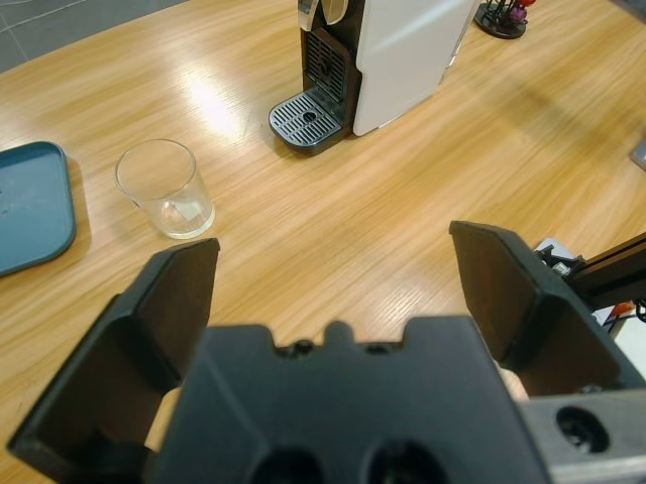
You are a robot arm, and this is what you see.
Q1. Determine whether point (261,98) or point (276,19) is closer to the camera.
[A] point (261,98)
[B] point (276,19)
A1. A

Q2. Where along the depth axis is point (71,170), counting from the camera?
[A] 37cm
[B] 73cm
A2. A

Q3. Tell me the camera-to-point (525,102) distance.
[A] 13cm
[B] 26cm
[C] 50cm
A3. C

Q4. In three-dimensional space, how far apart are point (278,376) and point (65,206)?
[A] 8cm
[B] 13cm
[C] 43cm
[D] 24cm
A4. C

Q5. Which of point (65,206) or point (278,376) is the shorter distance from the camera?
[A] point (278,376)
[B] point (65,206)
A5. A

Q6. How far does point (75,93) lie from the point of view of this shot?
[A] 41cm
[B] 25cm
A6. A

